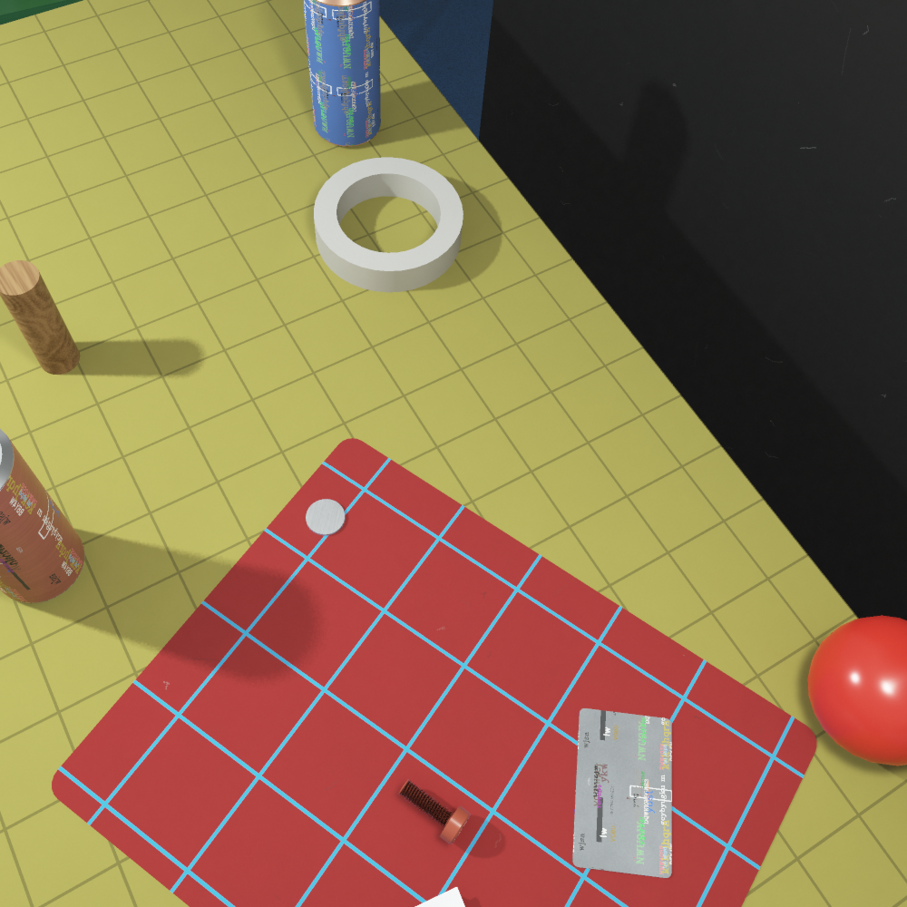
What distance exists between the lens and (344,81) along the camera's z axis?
27.62 inches

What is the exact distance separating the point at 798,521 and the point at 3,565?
77.2cm

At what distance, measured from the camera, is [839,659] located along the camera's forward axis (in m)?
0.524

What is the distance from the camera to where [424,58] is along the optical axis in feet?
7.193

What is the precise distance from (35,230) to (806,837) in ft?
2.136

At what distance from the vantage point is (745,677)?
576mm

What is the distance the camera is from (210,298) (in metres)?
0.685

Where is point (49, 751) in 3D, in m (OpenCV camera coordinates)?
(-0.224, 0.165, 0.533)

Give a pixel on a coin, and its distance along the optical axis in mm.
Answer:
(325, 517), 607 mm

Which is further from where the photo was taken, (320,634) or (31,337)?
(31,337)

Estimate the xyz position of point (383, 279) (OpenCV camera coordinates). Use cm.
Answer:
(-5.0, -12.4, 68.4)

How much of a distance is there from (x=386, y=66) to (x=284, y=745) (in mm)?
559

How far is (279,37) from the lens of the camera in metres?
0.818

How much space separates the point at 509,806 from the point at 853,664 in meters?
0.203

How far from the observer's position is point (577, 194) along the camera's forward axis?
110.9cm

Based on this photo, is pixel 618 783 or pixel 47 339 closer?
pixel 618 783

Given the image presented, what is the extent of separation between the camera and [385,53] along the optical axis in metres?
0.817

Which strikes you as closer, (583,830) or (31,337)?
(583,830)
